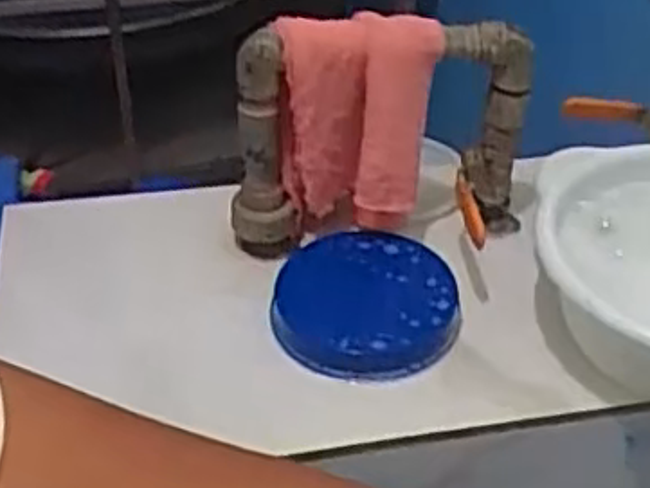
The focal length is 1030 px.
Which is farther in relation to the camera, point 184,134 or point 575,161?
point 184,134

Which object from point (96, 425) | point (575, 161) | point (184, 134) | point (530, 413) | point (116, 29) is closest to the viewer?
point (96, 425)

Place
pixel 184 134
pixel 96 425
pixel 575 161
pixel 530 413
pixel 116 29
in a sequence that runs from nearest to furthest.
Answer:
pixel 96 425
pixel 530 413
pixel 575 161
pixel 116 29
pixel 184 134

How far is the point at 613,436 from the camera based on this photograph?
24.94 inches

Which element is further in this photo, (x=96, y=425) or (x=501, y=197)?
(x=501, y=197)

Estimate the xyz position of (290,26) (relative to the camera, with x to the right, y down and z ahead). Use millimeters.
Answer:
(-20, -131, 625)

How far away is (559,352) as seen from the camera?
66.9 cm

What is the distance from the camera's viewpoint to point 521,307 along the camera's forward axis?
27.04 inches

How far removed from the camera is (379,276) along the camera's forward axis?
686 mm

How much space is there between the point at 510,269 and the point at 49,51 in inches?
47.15

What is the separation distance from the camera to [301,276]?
2.259 ft

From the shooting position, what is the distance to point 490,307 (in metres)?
0.686

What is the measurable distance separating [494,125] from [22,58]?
3.951 ft

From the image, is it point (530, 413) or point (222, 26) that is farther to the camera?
point (222, 26)

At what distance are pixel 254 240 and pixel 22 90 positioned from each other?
113.9cm

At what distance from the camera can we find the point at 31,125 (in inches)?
68.24

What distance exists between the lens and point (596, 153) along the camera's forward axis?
694mm

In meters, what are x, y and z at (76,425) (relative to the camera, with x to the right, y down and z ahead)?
(-0.069, 0.051, 0.295)

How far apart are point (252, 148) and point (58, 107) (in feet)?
3.710

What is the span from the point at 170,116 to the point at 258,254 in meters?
1.341

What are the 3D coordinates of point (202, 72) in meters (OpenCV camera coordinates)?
(-0.221, -0.310, 1.890)

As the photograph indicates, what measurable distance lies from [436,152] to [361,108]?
175mm

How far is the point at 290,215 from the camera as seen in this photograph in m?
0.718
